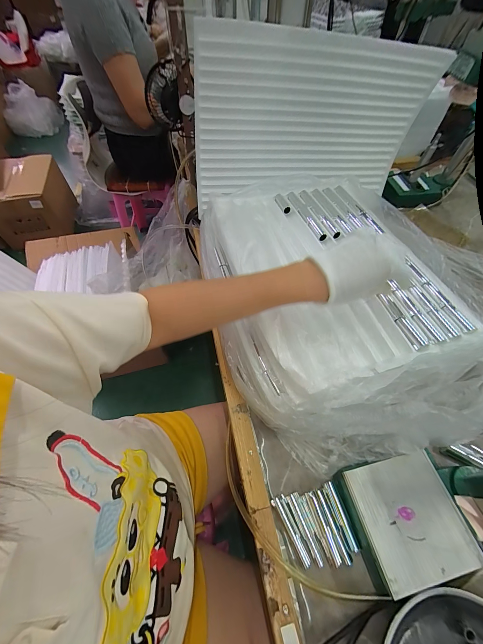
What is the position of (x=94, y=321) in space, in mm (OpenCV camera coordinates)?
(-151, -1, 264)

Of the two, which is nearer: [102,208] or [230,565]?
[230,565]

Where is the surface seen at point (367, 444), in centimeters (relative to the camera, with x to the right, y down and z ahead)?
(17.8, 17.3, 36.2)

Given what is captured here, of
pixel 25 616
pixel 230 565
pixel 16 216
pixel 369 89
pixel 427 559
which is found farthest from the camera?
pixel 16 216

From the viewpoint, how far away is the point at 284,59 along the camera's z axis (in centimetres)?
44.3

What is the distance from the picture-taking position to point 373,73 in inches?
19.08

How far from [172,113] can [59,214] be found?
1355 millimetres

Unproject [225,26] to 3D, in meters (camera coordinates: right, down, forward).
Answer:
(-0.024, -0.439, 0.380)

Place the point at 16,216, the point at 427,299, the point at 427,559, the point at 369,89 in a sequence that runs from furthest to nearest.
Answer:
the point at 16,216
the point at 369,89
the point at 427,299
the point at 427,559

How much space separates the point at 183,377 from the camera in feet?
3.727

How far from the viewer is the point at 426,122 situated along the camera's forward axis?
76.2cm

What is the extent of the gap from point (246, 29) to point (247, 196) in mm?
235

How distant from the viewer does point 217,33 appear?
1.242 ft

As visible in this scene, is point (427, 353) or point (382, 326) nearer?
point (427, 353)

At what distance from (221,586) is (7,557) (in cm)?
42.3

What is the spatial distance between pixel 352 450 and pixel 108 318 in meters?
0.368

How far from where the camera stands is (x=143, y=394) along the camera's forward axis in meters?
1.083

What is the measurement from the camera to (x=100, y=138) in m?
1.365

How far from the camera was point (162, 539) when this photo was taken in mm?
327

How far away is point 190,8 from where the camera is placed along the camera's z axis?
444 millimetres

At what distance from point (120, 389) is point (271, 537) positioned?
950mm

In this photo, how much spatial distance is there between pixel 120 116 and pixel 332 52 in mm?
872

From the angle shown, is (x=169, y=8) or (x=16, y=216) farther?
(x=16, y=216)
